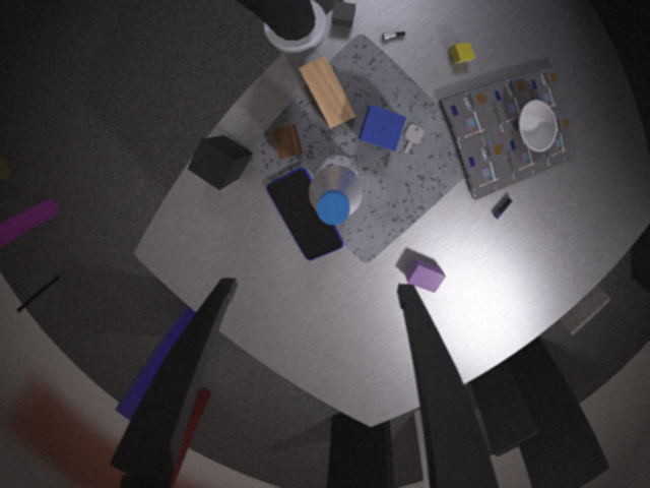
Relative to my gripper, is the key on the left or the right?
(A) left (B) right
Answer:
(B) right
What's the forward offset of the key from the fingertips along the tool axis?
(A) 6 inches (B) 11 inches
Answer:
(B) 11 inches
How far must I translate sideways so my jaws align with the block at <287, 141>?
(A) left 2 inches (B) right 2 inches
Answer:
(A) left 2 inches
what sideways move puts the gripper in line with the block at <382, 127>?
(A) left 3 inches (B) right 3 inches
Answer:
(B) right 3 inches
If the hand keeps moving straight where it points, how far until the fingertips are level with the block at <327, 92>?
(A) 5 inches (B) 11 inches
Answer:
(B) 11 inches
Project the fingertip-to-block at <425, 276> vector onto the approach axis: how long is it?
(A) 2 inches (B) 5 inches (C) 9 inches
Answer:
(C) 9 inches
If we only count the gripper's forward direction, how far is the surface at <413, 65> from the fingertips?
(A) 12 inches (B) 6 inches (C) 24 inches
Answer:
(A) 12 inches
What is the Euclidean distance from the gripper fingertips to the phone?
(A) 22 inches (B) 8 inches (C) 16 inches (D) 11 inches
Answer:
(D) 11 inches
